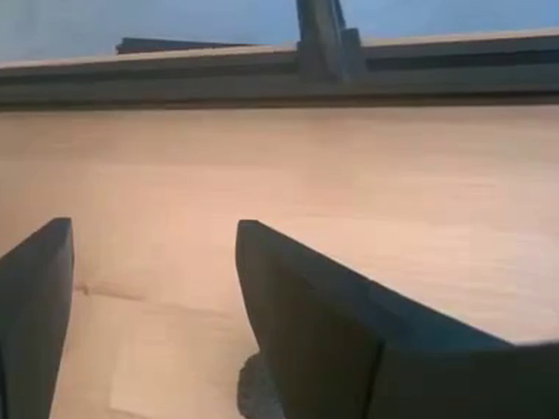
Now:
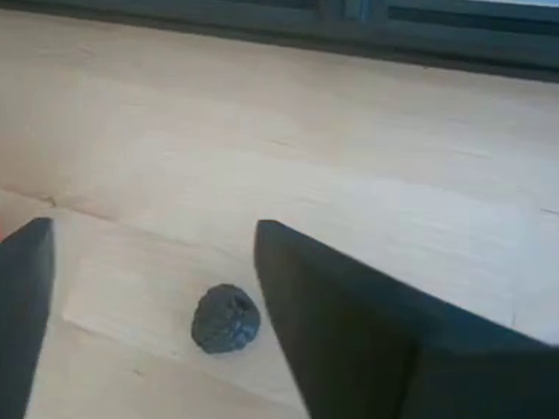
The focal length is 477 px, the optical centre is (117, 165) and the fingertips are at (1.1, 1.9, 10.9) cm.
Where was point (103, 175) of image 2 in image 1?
[128, 256]
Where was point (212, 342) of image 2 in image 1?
[259, 413]
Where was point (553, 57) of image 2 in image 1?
[539, 84]
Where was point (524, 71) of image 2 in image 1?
[515, 98]
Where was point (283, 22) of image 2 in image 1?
[271, 88]
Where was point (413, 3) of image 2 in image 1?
[390, 53]
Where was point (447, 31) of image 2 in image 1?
[427, 74]
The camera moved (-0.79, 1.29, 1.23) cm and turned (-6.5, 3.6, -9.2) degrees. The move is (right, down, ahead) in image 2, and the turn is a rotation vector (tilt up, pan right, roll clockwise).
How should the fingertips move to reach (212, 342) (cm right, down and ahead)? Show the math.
In image 1: (259, 413)
Lens distortion: small
With the camera's turn undone = (259, 413) rotated by (6.5, -3.6, 9.2) degrees = (186, 361)
Parallax in x = 186 − 212 = -26 px
Pixels from centre = 186 − 117 = 69 px
Depth = (focal length × move right − pixels from centre × move ahead) / parallax = (477 × (-0.79) − 69 × 1.23) / (-26) = (-376.83 − 84.87) / (-26) = -461.7 / (-26) = 17.8 cm
Right of the camera = (x − centre x) × depth / focal length = (212 − 117) × 17.8 / 477 = 3.5 cm
Down from the camera = (y − centre y) × depth / focal length = (342 − 165) × 17.8 / 477 = 6.6 cm
From the fingertips = (right, down, depth) − fingertips = (3.5, 6.6, 17.8) − (1.1, 1.9, 10.9) = (2.4, 4.7, 6.9) cm
Between the fingers? no
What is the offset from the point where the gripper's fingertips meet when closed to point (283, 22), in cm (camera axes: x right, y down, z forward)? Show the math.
In image 1: (271, 88)
Lens distortion: small
With the camera's turn undone = (271, 88) rotated by (6.5, -3.6, 9.2) degrees = (256, 57)
Parallax in y = 57 − 22 = 35 px
Pixels from centre = 57 − 165 = -108 px
Depth = (focal length × move down − pixels from centre × move ahead) / parallax = (477 × 1.29 − (-108) × 1.23) / 35 = (615.33 − (-132.84)) / 35 = 748.17 / 35 = 21.4 cm
Right of the camera = (x − centre x) × depth / focal length = (283 − 117) × 21.4 / 477 = 7.4 cm
Down from the camera = (y − centre y) × depth / focal length = (22 − 165) × 21.4 / 477 = -6.4 cm
From the fingertips = (right, down, depth) − fingertips = (7.4, -6.4, 21.4) − (1.1, 1.9, 10.9) = (6.3, -8.3, 10.5) cm
Between the fingers? no
